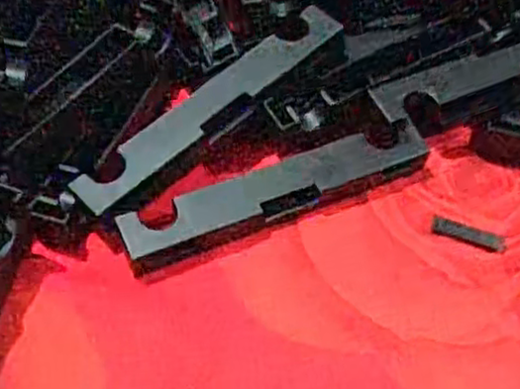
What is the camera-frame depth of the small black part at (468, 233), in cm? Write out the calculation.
Edge pixels: (431, 222), (505, 246)
True size across the view ≈ 4.7 cm
Size in the image = sqrt((505 - 431)^2 + (246 - 222)^2) = 78 px
Focal length ≈ 720 px
Depth = focal length * true size / size in the image = 720 * 4.7 / 78 = 43.4 cm
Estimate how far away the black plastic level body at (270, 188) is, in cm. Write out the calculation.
Edge pixels: (126, 247), (421, 136)
True size across the view ≈ 18.8 cm
Size in the image = sqrt((421 - 126)^2 + (247 - 136)^2) = 315 px
Depth = focal length * true size / size in the image = 720 * 18.8 / 315 = 43.0 cm
